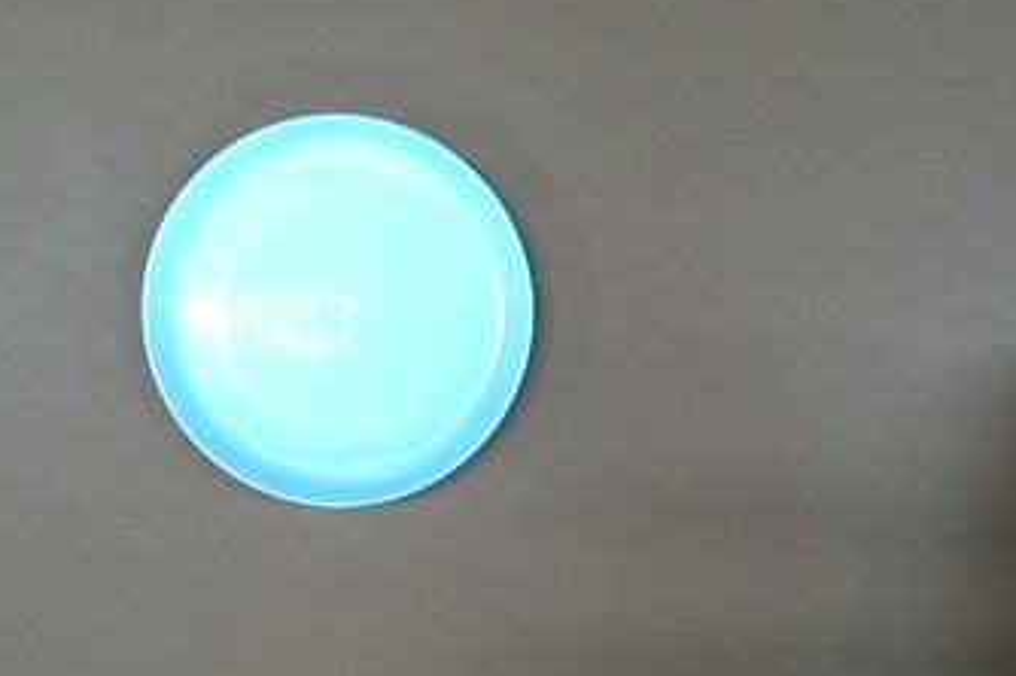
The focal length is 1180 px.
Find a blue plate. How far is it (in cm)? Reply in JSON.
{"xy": [339, 281], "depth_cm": 57.2}
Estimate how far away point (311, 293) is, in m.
0.571
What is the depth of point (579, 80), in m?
0.577
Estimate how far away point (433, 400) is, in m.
0.578
